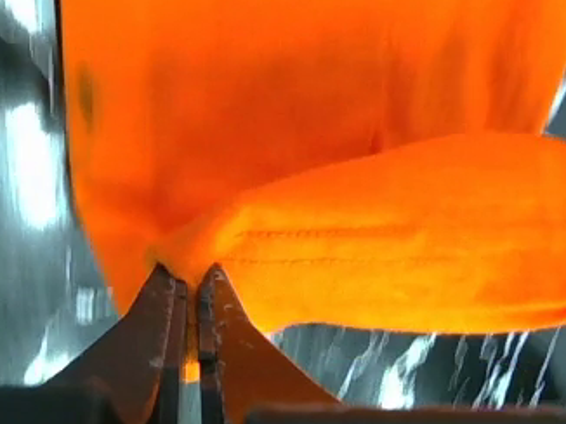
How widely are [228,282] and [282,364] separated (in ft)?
0.139

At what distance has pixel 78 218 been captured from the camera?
0.211 metres

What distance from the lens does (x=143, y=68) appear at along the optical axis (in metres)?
0.197

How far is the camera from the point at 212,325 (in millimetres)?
105

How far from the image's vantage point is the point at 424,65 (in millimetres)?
244

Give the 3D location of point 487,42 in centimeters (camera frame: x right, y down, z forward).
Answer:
(7.3, -6.2, 25.4)

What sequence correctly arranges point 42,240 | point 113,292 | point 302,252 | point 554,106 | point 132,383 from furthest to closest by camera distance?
point 554,106 > point 113,292 > point 42,240 > point 302,252 > point 132,383

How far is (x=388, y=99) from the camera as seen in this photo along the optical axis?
0.797 feet

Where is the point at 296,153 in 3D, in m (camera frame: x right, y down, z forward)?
(0.004, -0.020, 0.235)

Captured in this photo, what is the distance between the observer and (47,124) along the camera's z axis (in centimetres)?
19.2

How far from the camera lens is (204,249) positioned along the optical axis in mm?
149

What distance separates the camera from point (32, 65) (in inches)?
7.19

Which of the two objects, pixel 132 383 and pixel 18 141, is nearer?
pixel 132 383

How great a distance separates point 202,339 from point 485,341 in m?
0.279

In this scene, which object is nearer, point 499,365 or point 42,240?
point 42,240

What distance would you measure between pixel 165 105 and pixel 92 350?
12.5 cm

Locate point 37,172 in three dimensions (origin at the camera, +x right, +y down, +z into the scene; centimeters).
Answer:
(-7.4, -1.2, 19.7)

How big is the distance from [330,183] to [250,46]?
0.181 ft

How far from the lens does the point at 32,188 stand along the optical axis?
199 millimetres

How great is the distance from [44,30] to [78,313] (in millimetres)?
98

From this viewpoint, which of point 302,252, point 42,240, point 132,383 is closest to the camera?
point 132,383

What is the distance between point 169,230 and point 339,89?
0.245ft

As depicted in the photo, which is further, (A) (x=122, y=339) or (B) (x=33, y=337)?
(B) (x=33, y=337)
